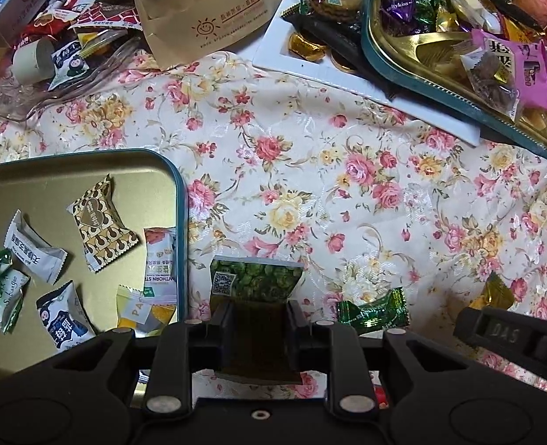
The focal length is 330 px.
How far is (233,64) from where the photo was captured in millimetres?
266

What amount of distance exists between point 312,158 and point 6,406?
0.856 feet

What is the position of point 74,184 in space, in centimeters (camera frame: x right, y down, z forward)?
(-18.1, -3.6, 25.8)

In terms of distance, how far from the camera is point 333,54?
0.924ft

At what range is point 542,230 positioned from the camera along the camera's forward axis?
10.10 inches

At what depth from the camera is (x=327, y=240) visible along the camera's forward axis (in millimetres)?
258

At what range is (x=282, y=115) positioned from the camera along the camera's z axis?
0.888 feet

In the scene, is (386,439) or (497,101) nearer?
(386,439)

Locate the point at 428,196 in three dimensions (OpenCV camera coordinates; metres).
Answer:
(0.136, -0.023, 0.265)

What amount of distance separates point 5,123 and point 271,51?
0.981 ft

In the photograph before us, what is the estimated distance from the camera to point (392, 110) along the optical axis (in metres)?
0.265

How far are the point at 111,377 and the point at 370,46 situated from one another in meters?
0.272

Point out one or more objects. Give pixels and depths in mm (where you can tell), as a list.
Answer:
- glass dish (38, 93)
- white board (329, 72): 268 mm
- green-wrapped candy (373, 313): 236 mm
- gold candy (493, 292)
- green snack packet (257, 281): 153 mm
- teal-rimmed gold tin (456, 90): 233 mm

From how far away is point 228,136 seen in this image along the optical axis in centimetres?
27.2

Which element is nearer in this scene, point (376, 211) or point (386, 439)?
point (386, 439)

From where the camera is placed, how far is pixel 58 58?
25.1 cm

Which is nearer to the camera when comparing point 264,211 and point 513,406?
point 513,406

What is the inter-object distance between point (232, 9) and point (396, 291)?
278mm
